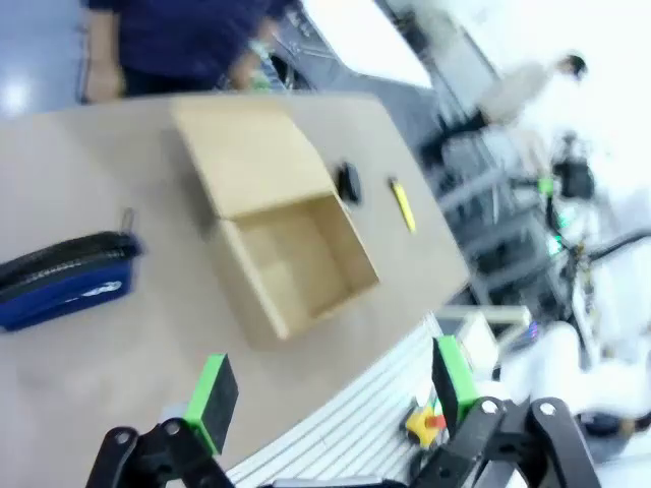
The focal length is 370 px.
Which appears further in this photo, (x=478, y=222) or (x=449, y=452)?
(x=478, y=222)

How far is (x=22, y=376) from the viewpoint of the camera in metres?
0.317

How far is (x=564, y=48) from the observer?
2.740 m

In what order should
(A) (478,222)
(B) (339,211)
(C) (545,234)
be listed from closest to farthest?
(B) (339,211) < (C) (545,234) < (A) (478,222)

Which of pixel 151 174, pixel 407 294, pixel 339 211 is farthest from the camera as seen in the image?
pixel 407 294

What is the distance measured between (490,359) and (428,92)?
117.22 inches

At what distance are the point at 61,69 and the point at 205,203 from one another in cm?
148.4

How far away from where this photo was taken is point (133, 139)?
52.6 cm

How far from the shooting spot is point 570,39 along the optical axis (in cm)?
265.3

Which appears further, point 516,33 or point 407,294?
point 516,33

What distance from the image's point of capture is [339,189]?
0.769 m

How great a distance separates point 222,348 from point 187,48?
564mm

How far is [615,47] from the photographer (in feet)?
7.736

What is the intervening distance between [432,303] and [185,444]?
2.692 ft

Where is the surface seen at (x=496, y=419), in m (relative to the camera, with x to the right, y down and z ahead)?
(0.050, 0.049, 0.091)

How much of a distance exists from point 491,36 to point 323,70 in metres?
2.197

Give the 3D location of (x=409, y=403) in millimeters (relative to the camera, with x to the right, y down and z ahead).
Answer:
(214, 391, 870)

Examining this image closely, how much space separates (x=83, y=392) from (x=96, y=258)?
17.1cm

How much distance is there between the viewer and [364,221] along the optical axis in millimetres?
805

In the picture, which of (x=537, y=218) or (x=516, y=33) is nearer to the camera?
(x=537, y=218)

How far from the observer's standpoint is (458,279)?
0.964 meters

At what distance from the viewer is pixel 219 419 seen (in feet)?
0.375

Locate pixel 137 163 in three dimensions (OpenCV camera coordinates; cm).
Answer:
(-29.4, -13.6, 51.8)
